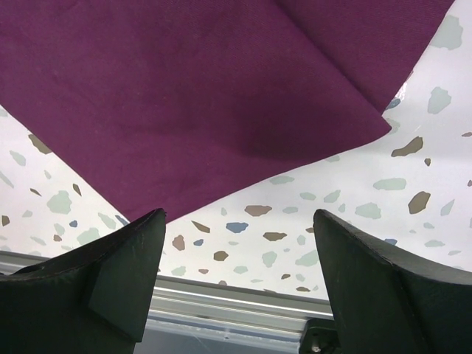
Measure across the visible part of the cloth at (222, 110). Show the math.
Actual span ≈ 25.0 cm
Opposite edges: (8, 110), (382, 110)
Span in the image = 382 − 8 = 374 px
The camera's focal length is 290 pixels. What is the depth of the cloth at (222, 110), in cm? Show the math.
Depth = focal length × actual span ÷ span in the image = 290 × 25.0 ÷ 374 = 19.4 cm
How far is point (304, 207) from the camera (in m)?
0.219
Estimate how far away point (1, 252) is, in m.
0.316
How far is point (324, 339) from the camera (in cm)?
30.8
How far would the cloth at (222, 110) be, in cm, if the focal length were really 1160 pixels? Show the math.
Depth = focal length × actual span ÷ span in the image = 1160 × 25.0 ÷ 374 = 77.5 cm
